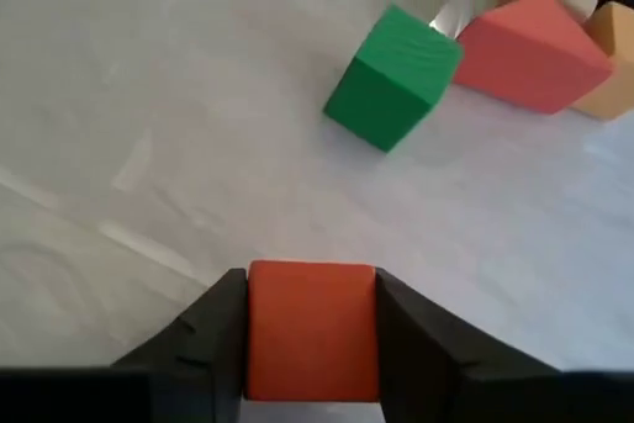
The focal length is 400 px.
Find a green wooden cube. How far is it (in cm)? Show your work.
Pixel: (391, 77)
Endpoints: (353, 56), (435, 105)
Apparent size = sqrt((435 - 353)^2 + (105 - 56)^2) = 96 px
Physical size ≈ 3.0 cm
Depth = focal length * physical size / apparent size = 400 * 3.0 / 96 = 12.5 cm
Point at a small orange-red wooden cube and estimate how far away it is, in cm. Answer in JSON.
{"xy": [311, 329], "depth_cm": 8.8}
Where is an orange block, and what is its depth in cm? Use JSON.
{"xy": [625, 43], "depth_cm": 15.2}
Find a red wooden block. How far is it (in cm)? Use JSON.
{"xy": [526, 56], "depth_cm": 14.9}
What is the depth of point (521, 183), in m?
0.166
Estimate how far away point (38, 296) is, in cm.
11.3
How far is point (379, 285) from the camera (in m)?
0.093
